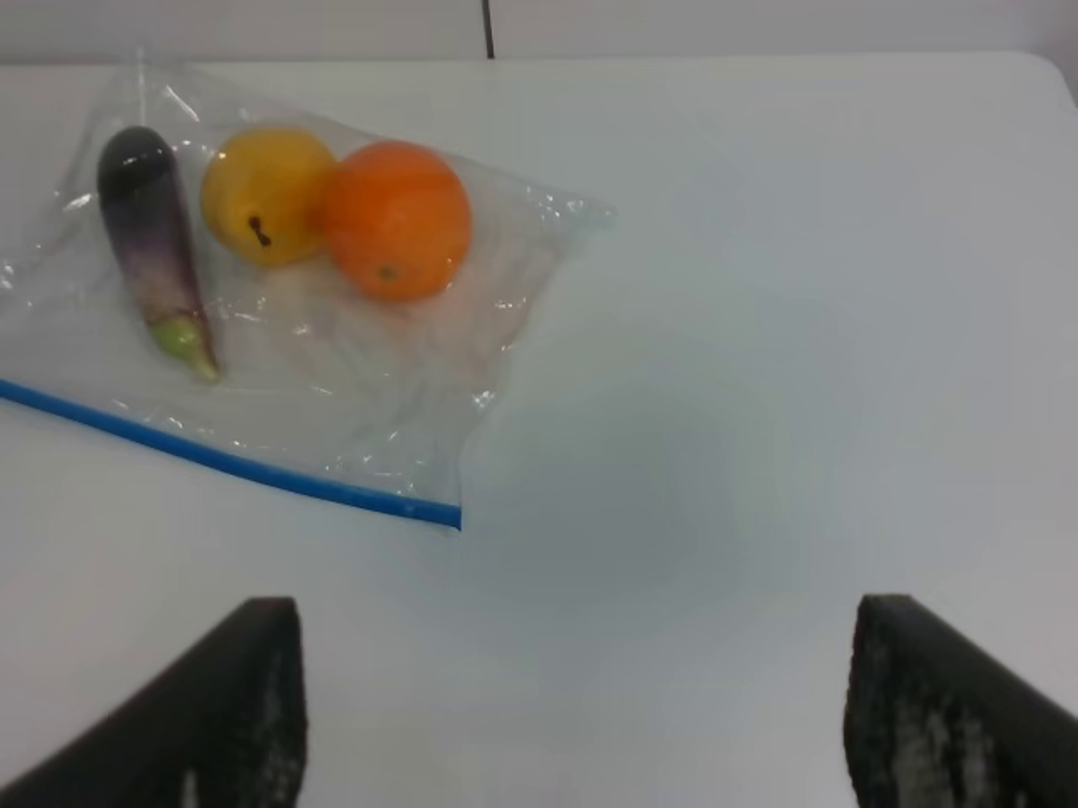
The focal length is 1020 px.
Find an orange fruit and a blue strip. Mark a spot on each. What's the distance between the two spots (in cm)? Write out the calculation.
Orange fruit: at (398, 211), depth ≈ 49.1 cm
Blue strip: at (324, 489), depth ≈ 46.0 cm
Offset across the image ≈ 13.4 cm
Depth offset = 49.1 − 46.0 = 3.1 cm
Distance = √(offset across the image² + depth offset²) = √(13.4² + 3.1²) = 13.8 cm
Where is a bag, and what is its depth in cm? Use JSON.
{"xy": [309, 345], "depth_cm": 52.1}
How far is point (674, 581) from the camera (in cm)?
42.0
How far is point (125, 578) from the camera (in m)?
0.436
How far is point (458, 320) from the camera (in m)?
0.526
